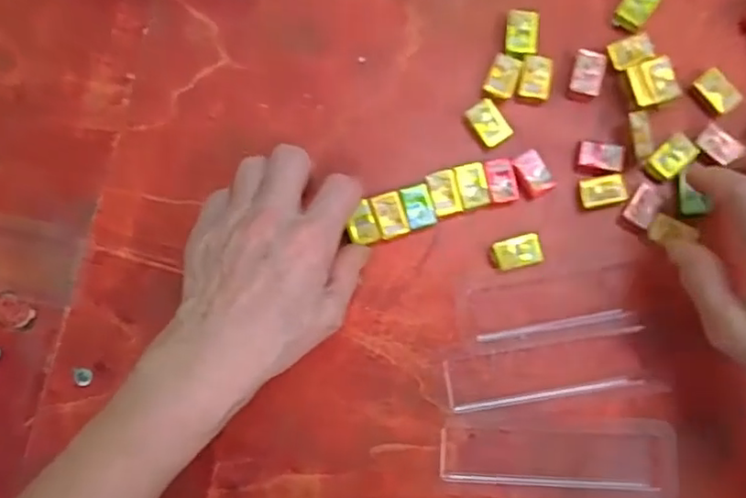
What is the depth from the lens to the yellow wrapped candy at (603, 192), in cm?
35.6
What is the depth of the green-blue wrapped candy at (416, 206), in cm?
35.6
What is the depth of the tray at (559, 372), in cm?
35.0
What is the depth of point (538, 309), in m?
0.354
